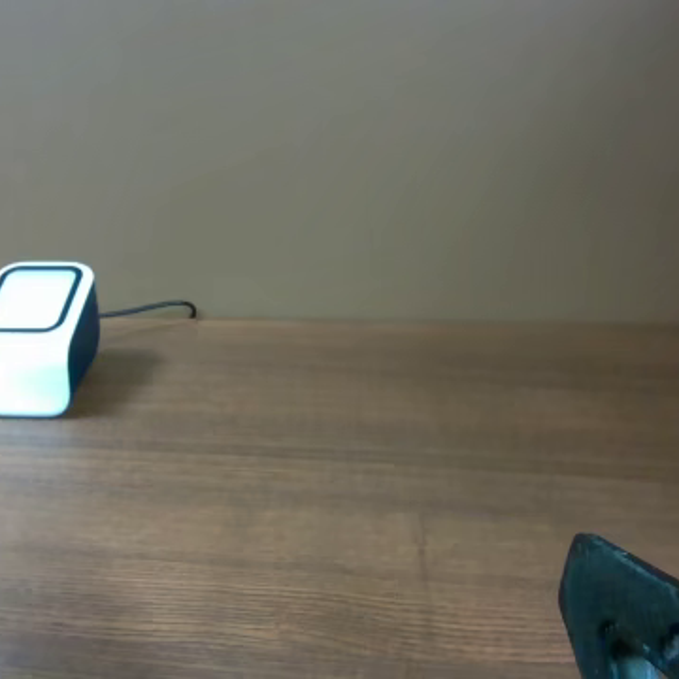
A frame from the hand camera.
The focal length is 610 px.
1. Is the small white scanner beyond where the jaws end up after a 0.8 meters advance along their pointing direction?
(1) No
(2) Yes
1
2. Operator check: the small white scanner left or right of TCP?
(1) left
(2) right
1
